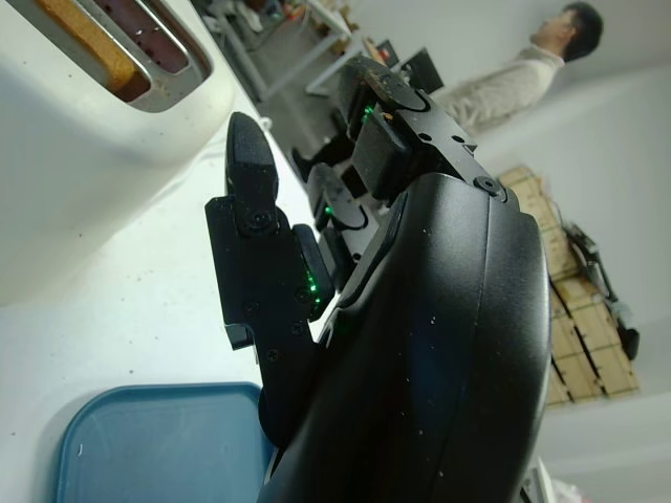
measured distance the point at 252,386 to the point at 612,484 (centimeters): 409
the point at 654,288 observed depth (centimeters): 247
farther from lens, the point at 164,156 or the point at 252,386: point at 252,386
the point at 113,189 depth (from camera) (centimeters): 12
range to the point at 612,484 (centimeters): 267
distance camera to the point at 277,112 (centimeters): 241
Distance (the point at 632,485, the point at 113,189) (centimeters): 430
